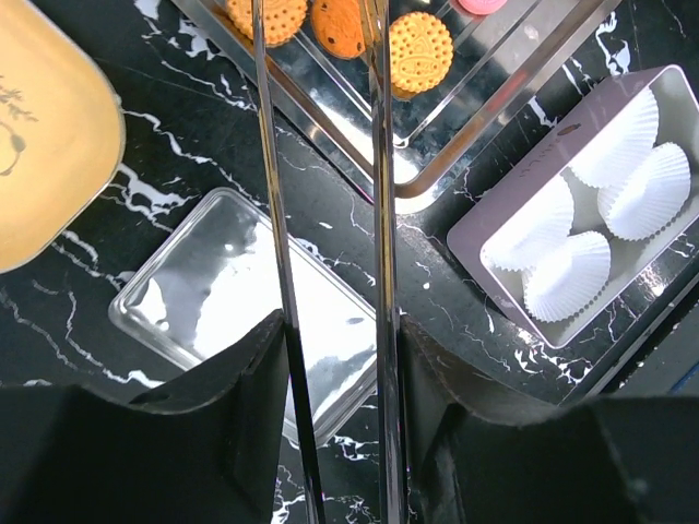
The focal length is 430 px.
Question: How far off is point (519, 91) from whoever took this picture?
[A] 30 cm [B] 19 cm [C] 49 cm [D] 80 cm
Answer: [A]

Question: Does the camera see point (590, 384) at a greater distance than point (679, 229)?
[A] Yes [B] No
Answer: [A]

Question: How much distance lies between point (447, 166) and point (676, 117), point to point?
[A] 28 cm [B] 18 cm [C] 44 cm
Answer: [B]

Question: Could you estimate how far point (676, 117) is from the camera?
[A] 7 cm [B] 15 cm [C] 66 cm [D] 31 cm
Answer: [D]

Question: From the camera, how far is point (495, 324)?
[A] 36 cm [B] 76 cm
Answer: [A]

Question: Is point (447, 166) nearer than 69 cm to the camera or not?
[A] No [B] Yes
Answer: [B]

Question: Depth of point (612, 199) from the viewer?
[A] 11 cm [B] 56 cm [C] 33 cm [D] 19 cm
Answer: [C]

